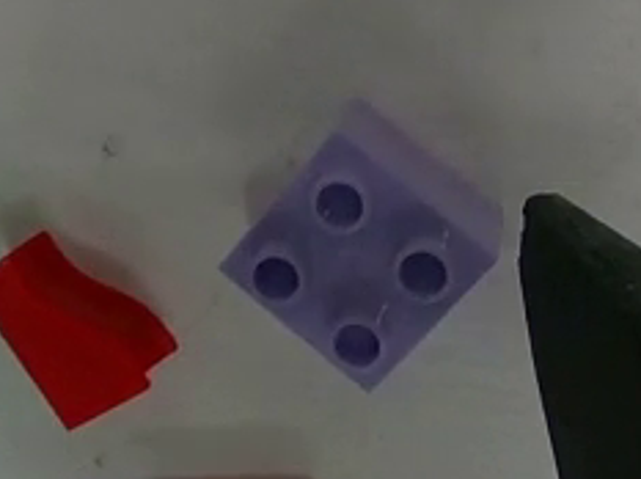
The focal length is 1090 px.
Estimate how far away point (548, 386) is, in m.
0.132
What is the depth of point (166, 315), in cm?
19.8
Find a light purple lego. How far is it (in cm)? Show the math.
Pixel: (378, 238)
Edges: (301, 334), (438, 162)
Size in the image = √((438 − 301)² + (334 − 162)²) = 220 px
Physical size ≈ 3.4 cm
Depth = focal length × physical size / size in the image = 1090 × 3.4 / 220 = 16.8 cm
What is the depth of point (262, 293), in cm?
16.7
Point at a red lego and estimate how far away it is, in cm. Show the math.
Pixel: (78, 334)
Edges: (22, 246), (130, 396)
Size in the image = √((130 − 22)² + (396 − 246)²) = 185 px
Physical size ≈ 3.3 cm
Depth = focal length × physical size / size in the image = 1090 × 3.3 / 185 = 19.4 cm
